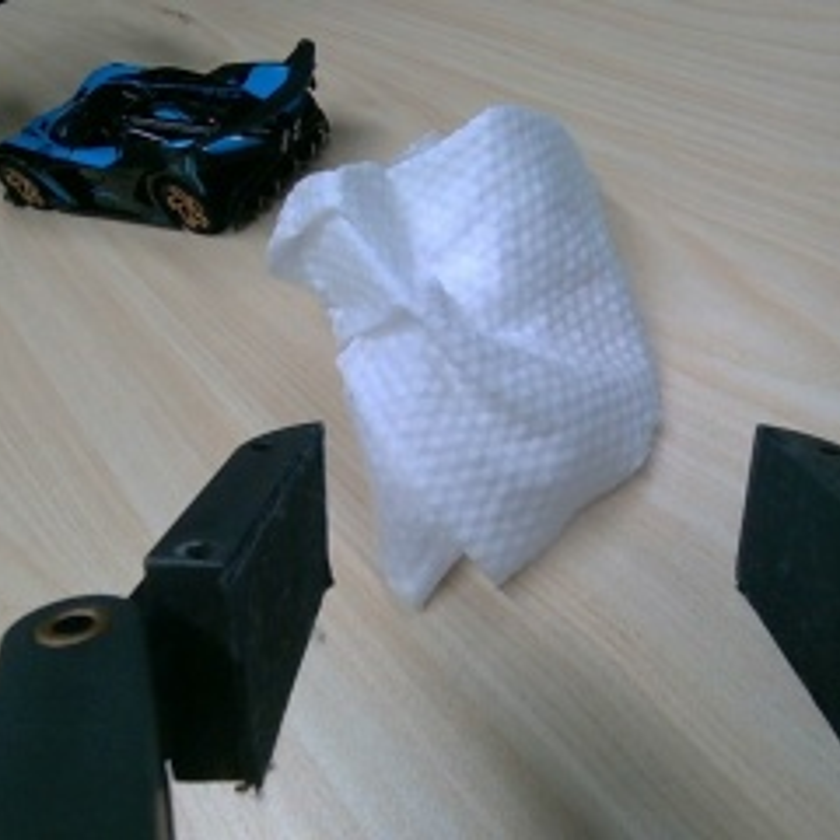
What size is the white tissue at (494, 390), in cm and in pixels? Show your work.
Actual span ≈ 9.1 cm
Edge pixels: (407, 154), (550, 542)
Span in the image = √((550 − 407)² + (542 − 154)²) = 414 px
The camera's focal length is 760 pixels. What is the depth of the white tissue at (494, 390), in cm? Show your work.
Distance from the camera = focal length × actual span / span in the image = 760 × 9.1 / 414 = 16.7 cm
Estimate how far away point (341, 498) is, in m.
0.172
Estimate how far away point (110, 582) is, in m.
0.172
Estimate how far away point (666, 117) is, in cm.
23.8
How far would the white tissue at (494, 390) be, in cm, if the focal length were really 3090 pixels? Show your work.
Distance from the camera = focal length × actual span / span in the image = 3090 × 9.1 / 414 = 67.9 cm
